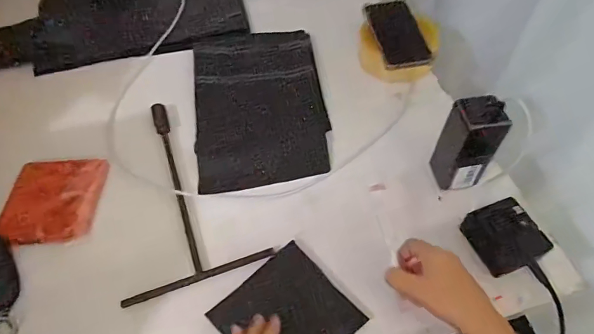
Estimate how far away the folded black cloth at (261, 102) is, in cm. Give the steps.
Opposite edges: (256, 33), (256, 188)
Physical size parallel to the image plane: about 24.9 cm
Size in pixels = 188 - 33 = 155 px
Focal length: about 410 px
Depth = focal length * physical size / size in pixels = 410 * 24.9 / 155 = 65.9 cm
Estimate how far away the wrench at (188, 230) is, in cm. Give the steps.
Opposite edges: (153, 104), (153, 298)
Physical size parallel to the image plane: about 26.6 cm
Size in pixels = 298 - 104 = 194 px
Depth = focal length * physical size / size in pixels = 410 * 26.6 / 194 = 56.2 cm
